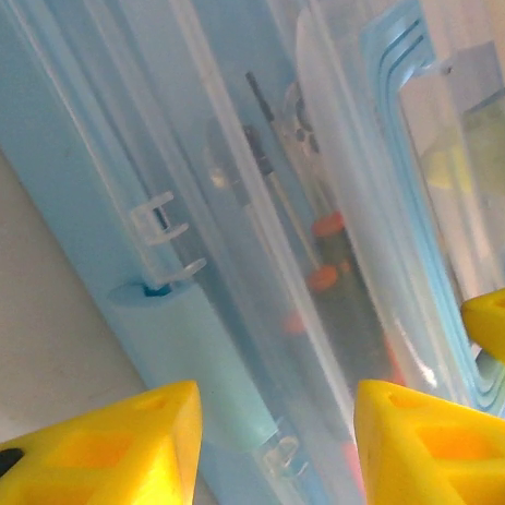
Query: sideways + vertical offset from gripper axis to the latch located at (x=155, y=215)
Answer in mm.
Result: left 31 millimeters / up 32 millimeters
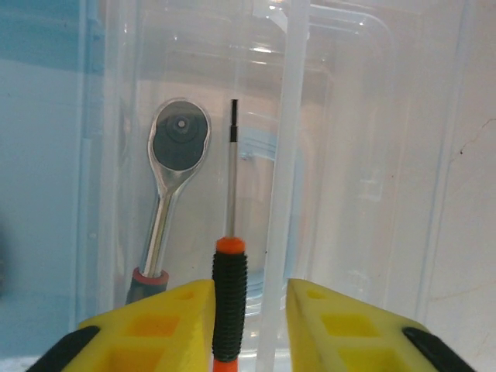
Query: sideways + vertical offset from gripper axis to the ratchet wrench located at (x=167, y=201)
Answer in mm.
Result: left 39 millimeters / up 2 millimeters
